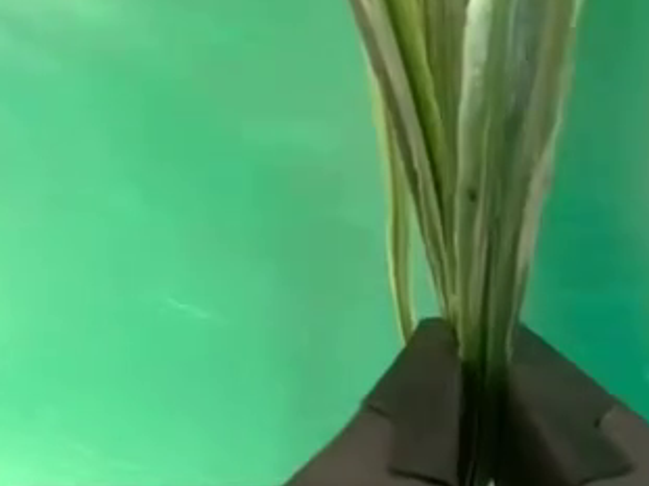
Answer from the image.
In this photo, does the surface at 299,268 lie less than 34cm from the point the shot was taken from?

Yes

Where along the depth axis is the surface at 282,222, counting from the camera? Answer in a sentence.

The surface at 282,222 sits about 17.2cm away.

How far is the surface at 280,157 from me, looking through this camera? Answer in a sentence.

I'd say 17.4cm.

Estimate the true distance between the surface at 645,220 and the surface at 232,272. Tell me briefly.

Close to 10.3cm.

